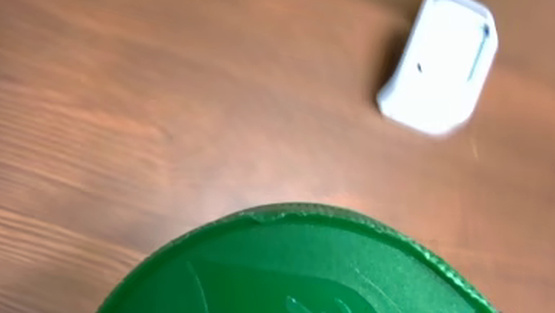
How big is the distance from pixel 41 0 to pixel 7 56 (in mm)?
70

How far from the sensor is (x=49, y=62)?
0.462 meters

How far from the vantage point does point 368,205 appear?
0.520m

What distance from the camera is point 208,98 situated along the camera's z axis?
0.500m

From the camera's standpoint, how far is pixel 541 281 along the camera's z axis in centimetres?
55.9

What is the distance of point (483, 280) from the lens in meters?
0.537

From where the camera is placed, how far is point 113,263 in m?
0.430

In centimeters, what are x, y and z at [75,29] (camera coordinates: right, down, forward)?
(-20.7, -13.0, 47.9)

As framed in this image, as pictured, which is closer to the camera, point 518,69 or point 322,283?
point 322,283

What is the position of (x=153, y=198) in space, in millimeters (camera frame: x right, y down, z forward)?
(-122, 41, 456)

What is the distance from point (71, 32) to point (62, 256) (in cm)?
22.6

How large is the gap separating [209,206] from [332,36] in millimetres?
253

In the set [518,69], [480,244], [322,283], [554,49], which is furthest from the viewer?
[518,69]

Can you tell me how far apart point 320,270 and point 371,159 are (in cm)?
47.9

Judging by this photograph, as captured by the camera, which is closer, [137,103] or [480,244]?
[137,103]

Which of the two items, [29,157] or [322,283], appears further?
[29,157]

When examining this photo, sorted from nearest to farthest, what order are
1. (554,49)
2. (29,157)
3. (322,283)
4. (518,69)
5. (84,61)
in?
(322,283) → (29,157) → (84,61) → (554,49) → (518,69)

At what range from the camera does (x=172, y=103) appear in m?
0.488

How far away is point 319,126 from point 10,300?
0.348 m

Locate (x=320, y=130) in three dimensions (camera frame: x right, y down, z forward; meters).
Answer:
(0.048, -0.029, 0.529)

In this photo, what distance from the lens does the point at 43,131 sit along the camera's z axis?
0.444 m

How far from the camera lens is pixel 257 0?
54.9 centimetres

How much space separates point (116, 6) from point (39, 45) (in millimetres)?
88
